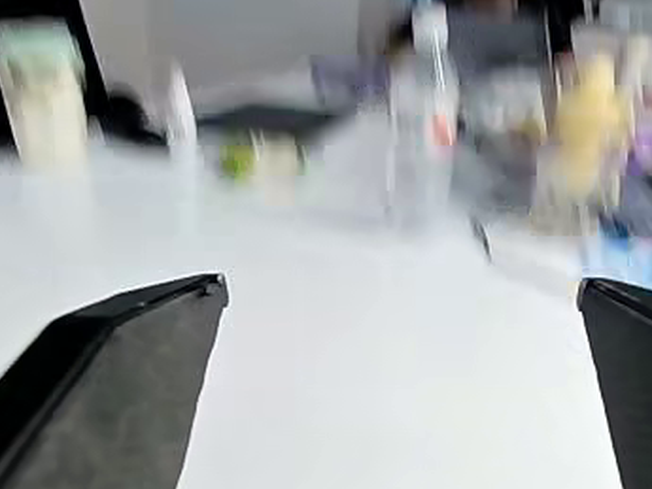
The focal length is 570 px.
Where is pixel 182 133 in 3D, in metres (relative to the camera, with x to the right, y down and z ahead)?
(-0.193, -0.152, 0.839)

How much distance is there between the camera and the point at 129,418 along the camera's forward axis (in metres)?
0.075

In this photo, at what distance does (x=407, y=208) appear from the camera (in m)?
0.616

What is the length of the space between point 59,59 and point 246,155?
0.765 feet

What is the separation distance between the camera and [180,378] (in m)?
0.087

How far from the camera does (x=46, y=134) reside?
771 mm

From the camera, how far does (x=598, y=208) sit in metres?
0.620

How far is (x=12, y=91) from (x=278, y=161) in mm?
309

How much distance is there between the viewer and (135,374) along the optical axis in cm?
7.6

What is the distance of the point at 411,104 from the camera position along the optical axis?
568 mm

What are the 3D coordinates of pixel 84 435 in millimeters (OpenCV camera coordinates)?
(-26, 21, 66)

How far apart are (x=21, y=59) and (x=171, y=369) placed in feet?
2.458

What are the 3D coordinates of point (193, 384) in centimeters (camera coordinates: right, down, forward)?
(-2.0, 2.2, 9.2)

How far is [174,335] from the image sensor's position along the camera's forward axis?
86mm

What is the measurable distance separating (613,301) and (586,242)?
599 millimetres

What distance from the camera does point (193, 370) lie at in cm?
9.2
